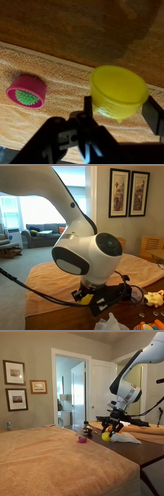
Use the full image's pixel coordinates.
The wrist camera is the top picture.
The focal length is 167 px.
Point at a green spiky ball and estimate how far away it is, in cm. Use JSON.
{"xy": [26, 97], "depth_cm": 26.6}
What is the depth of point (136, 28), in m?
0.174
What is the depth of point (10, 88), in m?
0.251
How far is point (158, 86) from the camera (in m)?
0.240
